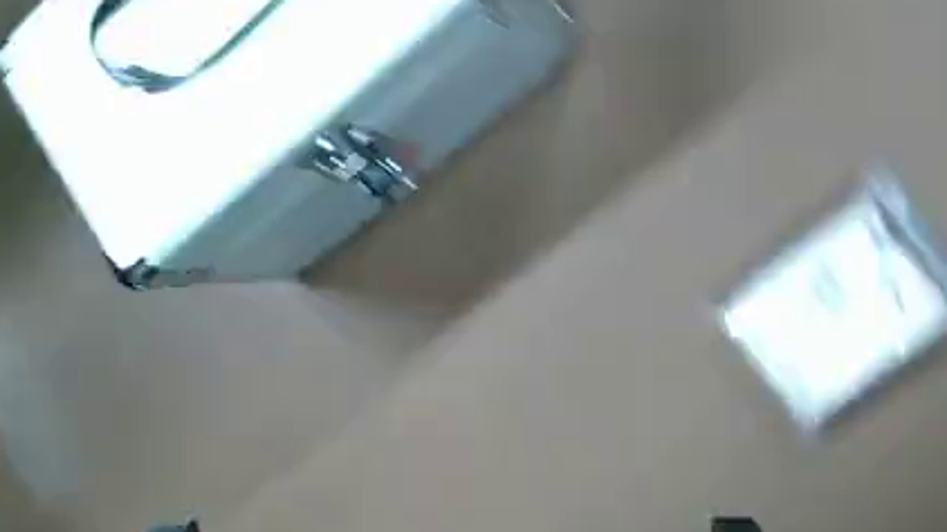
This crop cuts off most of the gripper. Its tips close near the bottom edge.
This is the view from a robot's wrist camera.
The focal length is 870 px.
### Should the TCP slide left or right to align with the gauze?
right

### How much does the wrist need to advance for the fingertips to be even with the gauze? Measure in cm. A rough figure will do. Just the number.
30

